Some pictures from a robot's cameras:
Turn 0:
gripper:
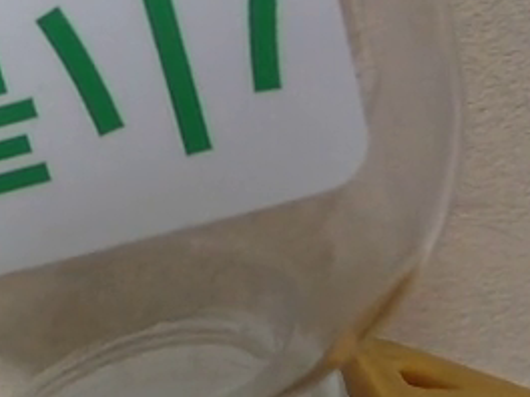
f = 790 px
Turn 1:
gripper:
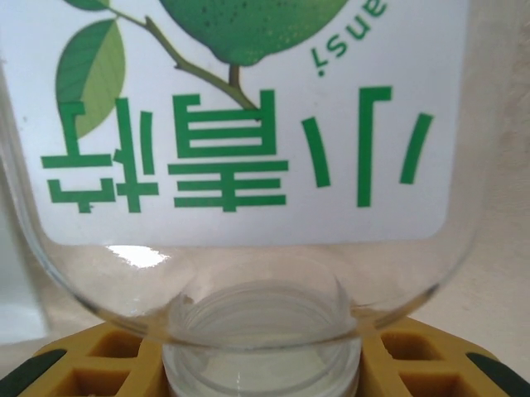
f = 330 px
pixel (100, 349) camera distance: 6.6 centimeters
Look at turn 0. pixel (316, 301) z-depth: 10.3 centimeters
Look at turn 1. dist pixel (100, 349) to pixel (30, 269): 11.0 centimeters
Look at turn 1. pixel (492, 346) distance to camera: 14.8 centimeters
